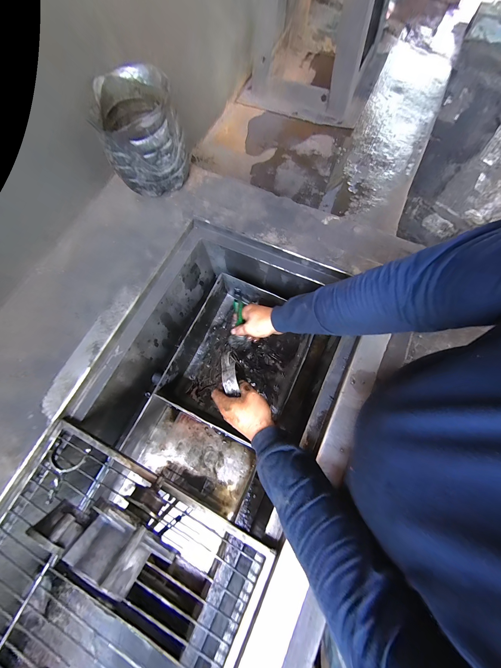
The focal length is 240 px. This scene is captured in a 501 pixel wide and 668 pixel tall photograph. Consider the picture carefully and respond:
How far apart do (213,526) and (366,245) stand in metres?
0.598

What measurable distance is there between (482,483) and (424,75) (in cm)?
131.8

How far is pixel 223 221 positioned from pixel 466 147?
120.6 cm

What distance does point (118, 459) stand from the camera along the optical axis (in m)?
0.417

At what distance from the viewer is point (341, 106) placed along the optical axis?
0.790 m

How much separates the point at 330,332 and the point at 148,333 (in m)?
0.389

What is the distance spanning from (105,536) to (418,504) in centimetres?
36.3

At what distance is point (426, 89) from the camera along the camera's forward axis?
838 millimetres

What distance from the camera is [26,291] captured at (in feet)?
1.639

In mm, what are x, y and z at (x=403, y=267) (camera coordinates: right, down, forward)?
(201, -86, 313)

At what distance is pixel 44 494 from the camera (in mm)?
420

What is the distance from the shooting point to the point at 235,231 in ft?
1.764

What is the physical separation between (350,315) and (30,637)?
680mm

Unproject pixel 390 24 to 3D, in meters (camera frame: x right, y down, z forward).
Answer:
(0.540, -1.192, 0.923)

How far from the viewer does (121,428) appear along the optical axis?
0.593 metres

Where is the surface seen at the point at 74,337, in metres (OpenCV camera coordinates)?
(-0.349, 0.007, 0.474)

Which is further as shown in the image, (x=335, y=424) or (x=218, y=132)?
(x=218, y=132)

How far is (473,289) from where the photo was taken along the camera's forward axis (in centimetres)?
24.2

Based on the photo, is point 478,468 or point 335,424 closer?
point 478,468

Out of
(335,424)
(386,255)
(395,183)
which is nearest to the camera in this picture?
(335,424)

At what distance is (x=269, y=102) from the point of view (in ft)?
2.880

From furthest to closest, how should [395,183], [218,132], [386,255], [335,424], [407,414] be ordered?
[218,132], [395,183], [386,255], [335,424], [407,414]
